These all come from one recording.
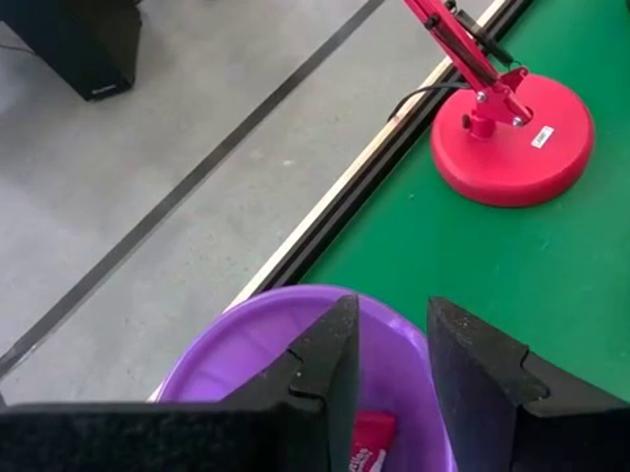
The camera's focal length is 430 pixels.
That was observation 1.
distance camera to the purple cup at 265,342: 0.9 ft
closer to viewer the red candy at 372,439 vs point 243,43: the red candy at 372,439
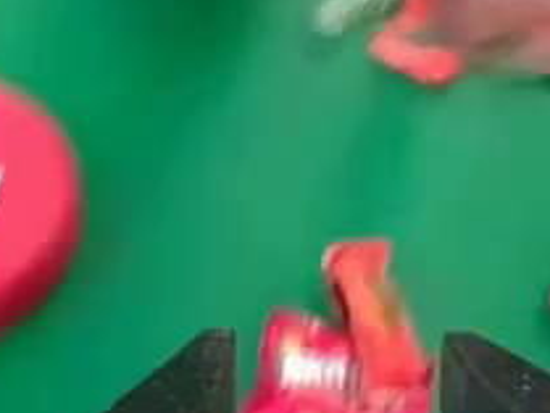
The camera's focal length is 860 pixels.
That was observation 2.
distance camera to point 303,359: 1.3 ft
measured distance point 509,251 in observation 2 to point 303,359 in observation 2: 0.4 ft
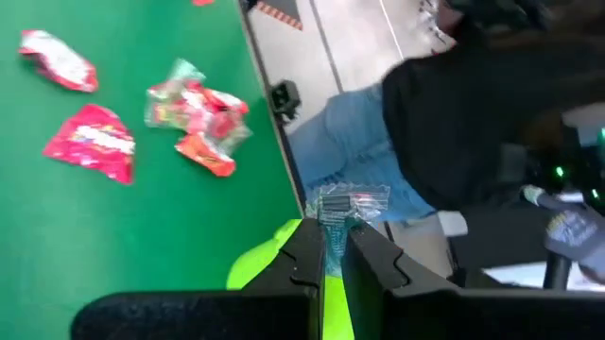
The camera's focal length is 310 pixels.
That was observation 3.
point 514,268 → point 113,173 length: 8.9 ft
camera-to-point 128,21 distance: 1.3 ft
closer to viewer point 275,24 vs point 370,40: point 275,24
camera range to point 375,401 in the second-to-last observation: 1.2 ft
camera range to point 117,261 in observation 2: 1.4 ft
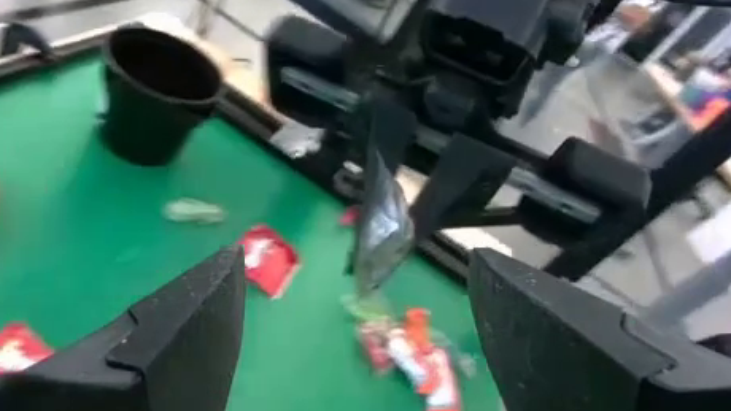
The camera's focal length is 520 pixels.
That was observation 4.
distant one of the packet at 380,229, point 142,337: the packet at 380,229
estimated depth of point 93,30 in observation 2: 1.7 ft
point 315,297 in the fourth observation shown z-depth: 2.0 ft
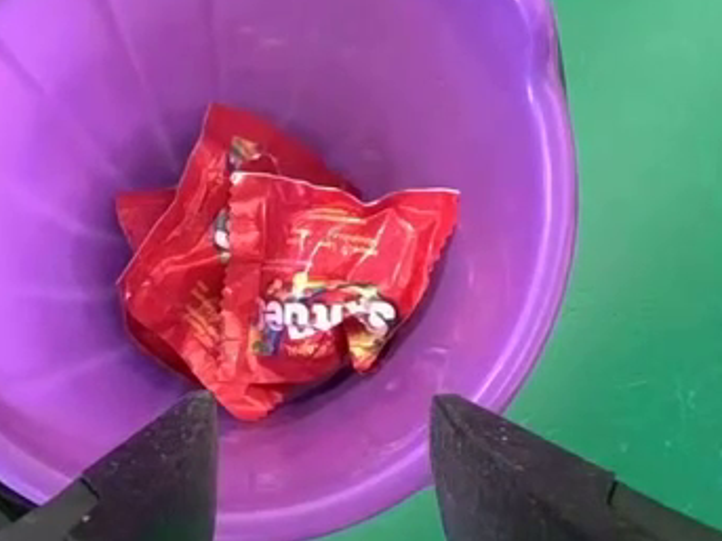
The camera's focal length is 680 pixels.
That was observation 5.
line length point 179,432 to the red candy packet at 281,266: 0.5 ft
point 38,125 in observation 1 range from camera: 7.2 ft
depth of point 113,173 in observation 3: 1.1 ft
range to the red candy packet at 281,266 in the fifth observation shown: 0.7 ft
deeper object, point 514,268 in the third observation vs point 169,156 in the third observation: point 514,268 in the third observation
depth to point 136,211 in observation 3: 1.1 ft
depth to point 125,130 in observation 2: 1.5 ft
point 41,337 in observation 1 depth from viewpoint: 5.2 ft
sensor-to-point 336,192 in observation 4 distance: 2.5 ft
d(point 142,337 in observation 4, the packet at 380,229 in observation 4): 0.5 ft
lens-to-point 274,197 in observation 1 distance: 5.1 ft
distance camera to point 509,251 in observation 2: 1.4 ft
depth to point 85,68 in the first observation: 6.6 ft
